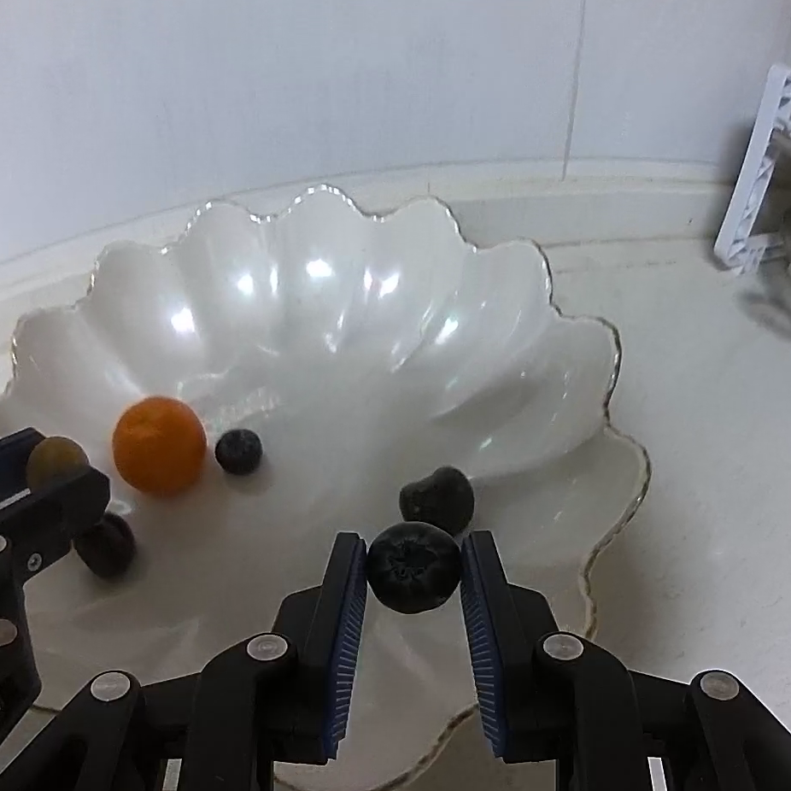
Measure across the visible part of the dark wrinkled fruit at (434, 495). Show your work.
Real size ≈ 2.9 cm
Edge pixels: (405, 485), (474, 509)
Size in pixels = √((474 - 405)² + (509 - 485)²) = 73 px
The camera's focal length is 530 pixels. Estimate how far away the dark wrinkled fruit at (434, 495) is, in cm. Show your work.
Distance from the camera = focal length · real size / size in pixels = 530 · 2.9 / 73 = 21.1 cm
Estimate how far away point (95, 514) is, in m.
0.13
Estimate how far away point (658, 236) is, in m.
0.36
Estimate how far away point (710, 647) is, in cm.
18.0
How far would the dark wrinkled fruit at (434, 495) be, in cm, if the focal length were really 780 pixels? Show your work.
Distance from the camera = focal length · real size / size in pixels = 780 · 2.9 / 73 = 31.0 cm
